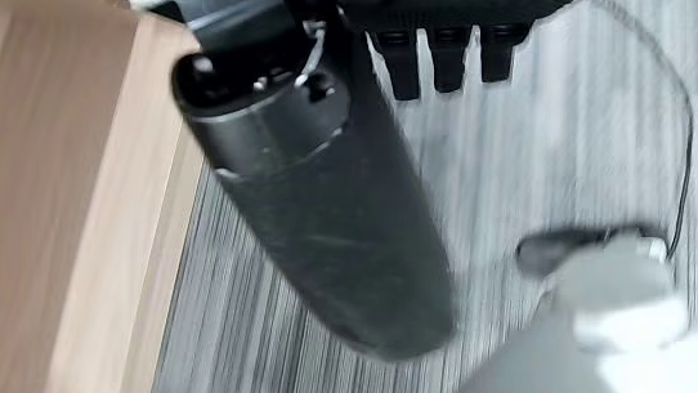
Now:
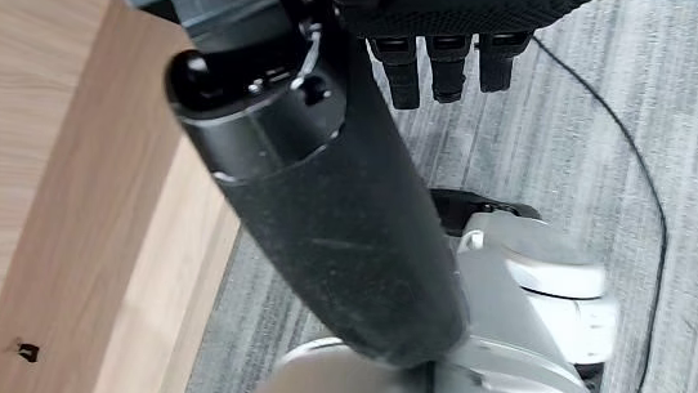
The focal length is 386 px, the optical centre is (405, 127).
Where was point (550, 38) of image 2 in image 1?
hidden
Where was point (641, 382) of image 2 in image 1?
hidden
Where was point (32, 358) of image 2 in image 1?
out of view
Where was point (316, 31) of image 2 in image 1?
on the gripper
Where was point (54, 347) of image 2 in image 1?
out of view
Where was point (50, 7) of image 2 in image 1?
out of view
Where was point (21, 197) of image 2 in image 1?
out of view
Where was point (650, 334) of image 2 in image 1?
hidden
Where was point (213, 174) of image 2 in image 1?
on the gripper
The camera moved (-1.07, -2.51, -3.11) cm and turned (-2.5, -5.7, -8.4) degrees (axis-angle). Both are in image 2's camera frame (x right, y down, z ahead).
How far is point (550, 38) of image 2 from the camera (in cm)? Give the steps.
Same point in image 1: hidden, so can't triangulate
Depth by eye ~ 61.8 cm
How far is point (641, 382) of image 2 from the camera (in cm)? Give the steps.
Same point in image 1: hidden, so can't triangulate
Depth by eye ~ 52.9 cm
